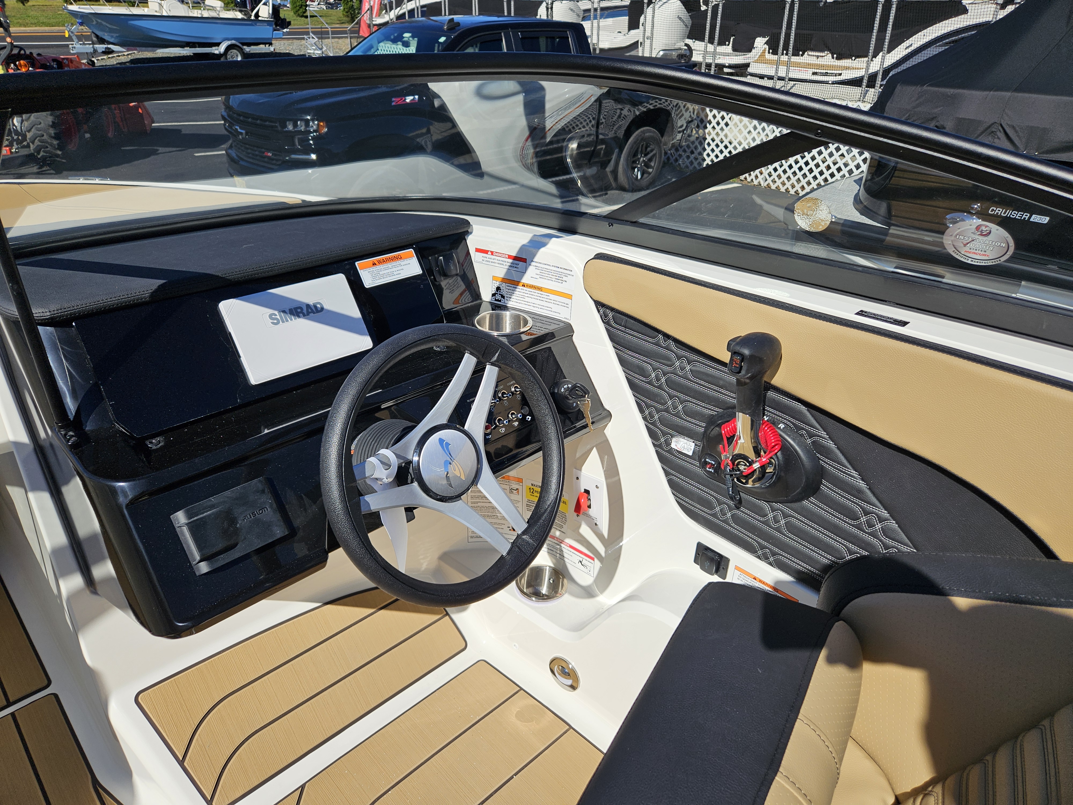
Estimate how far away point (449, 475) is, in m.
0.871
